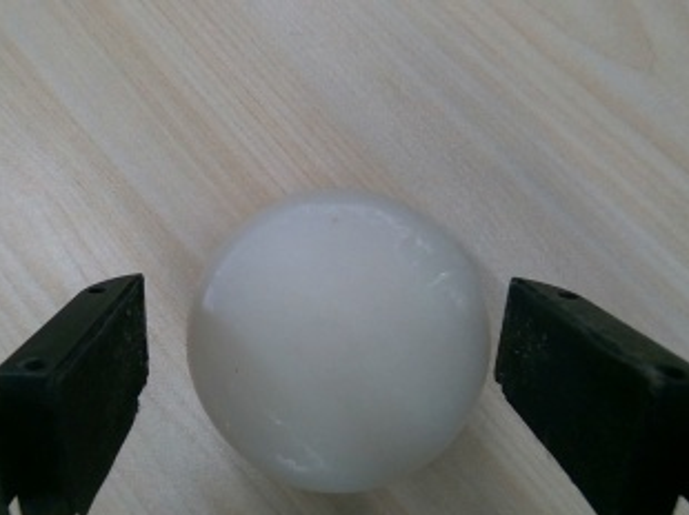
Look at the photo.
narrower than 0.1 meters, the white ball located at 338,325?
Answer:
yes
